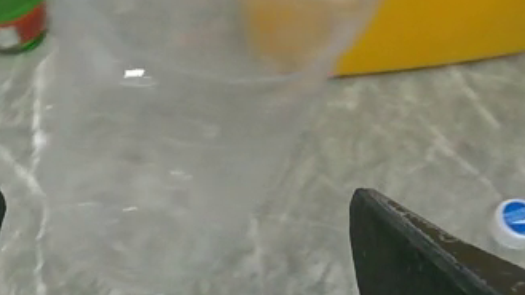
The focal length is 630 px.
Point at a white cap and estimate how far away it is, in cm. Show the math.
Pixel: (521, 222)
Endpoints: (518, 198), (518, 247)
Size in pixels = 247 - 198 = 49 px
Physical size ≈ 3.2 cm
Depth = focal length * physical size / size in pixels = 630 * 3.2 / 49 = 41.1 cm
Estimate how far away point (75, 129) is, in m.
0.479
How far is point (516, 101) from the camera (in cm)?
47.4
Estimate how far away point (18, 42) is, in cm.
51.4
